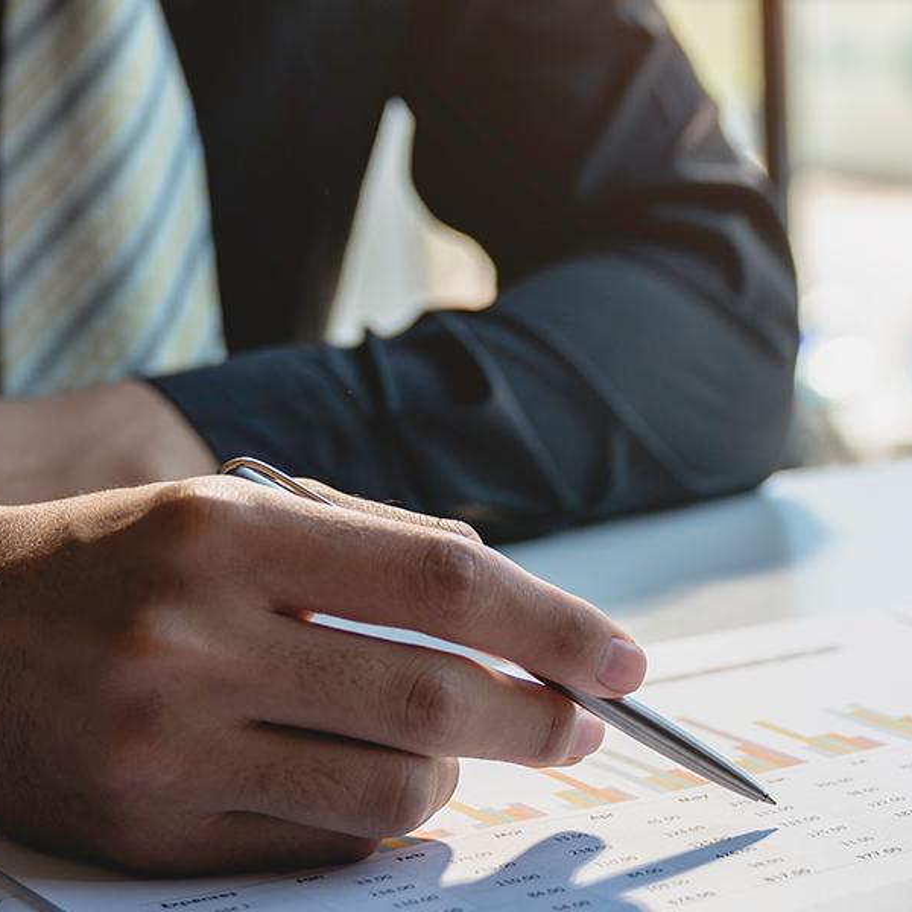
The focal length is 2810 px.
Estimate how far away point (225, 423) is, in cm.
79.2
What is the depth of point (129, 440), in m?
0.77
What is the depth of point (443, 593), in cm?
52.0
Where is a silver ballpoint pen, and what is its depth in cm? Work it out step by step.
Position in the image: (607, 709)
Endpoints: (228, 462), (777, 801)
Size in the image = sqrt((777 - 228)^2 + (801 - 462)^2) = 645 px
Actual size: about 12.5 cm
Depth = focal length * actual size / size in the image = 2810 * 12.5 / 645 = 54.5 cm
